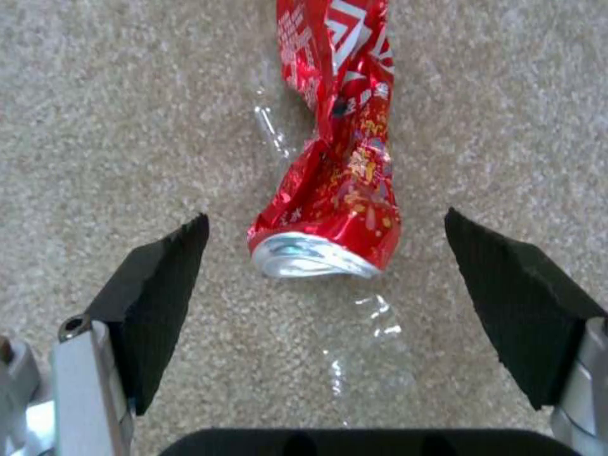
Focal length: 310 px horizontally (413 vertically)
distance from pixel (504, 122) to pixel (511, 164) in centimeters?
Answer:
~2.1cm
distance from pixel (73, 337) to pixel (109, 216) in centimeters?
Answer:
~10.6cm
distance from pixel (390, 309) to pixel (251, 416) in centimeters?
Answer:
~8.5cm
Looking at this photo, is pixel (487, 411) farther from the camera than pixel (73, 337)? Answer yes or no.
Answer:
yes
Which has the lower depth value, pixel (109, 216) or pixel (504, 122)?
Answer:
pixel (109, 216)
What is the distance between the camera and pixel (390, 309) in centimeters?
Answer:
~17.1cm
